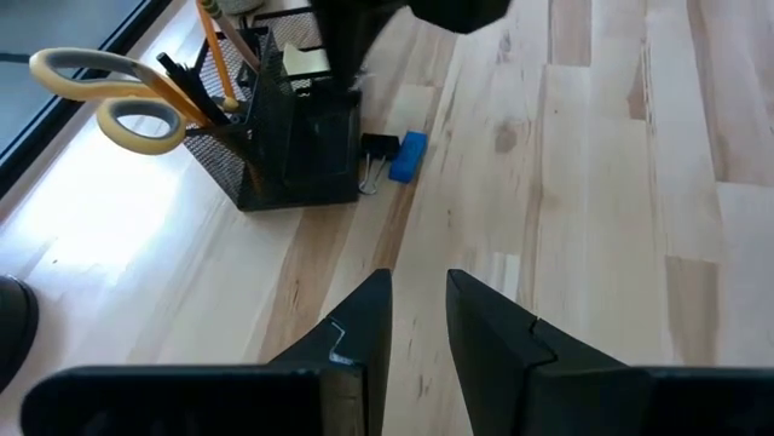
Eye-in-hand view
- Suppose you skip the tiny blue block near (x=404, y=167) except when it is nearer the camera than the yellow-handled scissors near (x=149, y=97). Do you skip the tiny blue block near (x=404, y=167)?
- Yes.
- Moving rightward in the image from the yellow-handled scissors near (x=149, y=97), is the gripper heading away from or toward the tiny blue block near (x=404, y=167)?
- Toward.
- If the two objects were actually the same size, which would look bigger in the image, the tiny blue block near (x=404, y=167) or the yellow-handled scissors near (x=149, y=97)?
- The yellow-handled scissors.
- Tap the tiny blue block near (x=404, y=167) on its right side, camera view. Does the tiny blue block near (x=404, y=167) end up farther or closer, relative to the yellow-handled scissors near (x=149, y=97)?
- Closer.
